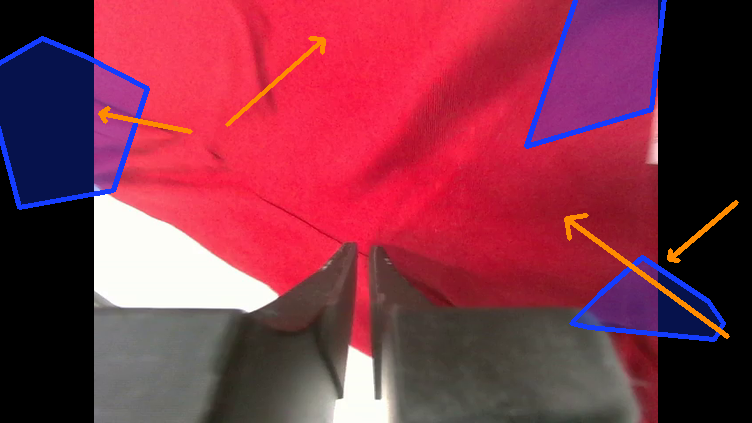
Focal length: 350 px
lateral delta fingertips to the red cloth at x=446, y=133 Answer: It's 3.4 cm to the right.
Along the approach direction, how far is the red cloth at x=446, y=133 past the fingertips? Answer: About 3.0 cm along the axis.
